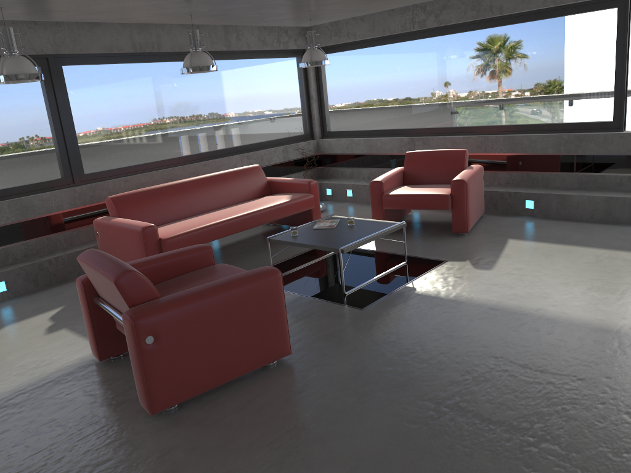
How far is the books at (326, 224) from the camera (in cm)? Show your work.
Endpoints: (312, 228), (339, 220)
Physical size ≈ 29.3 cm
Size in the image = √((339 - 312)² + (228 - 220)²) = 28 px
Focal length ≈ 550 px
Depth = focal length × physical size / size in the image = 550 × 29.3 / 28 = 575.5 cm
